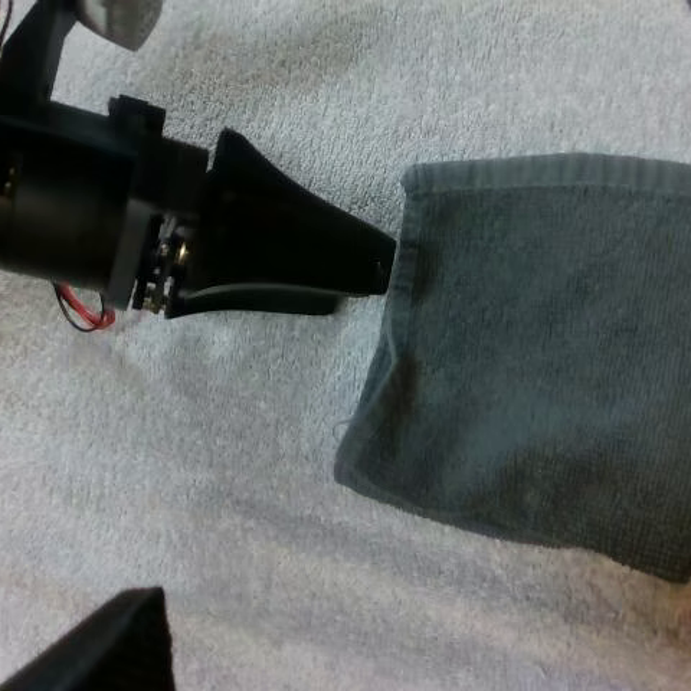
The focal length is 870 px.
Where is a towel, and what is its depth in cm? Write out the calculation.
Pixel: (556, 399)
Edge pixels: (519, 539), (612, 157)
Size in pixels = sqrt((612 - 519)^2 + (539 - 157)^2) = 393 px
Real size: about 14.9 cm
Depth = focal length * real size / size in pixels = 870 * 14.9 / 393 = 33.0 cm
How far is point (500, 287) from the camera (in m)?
0.349
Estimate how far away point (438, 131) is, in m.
0.390
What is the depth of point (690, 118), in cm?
35.2
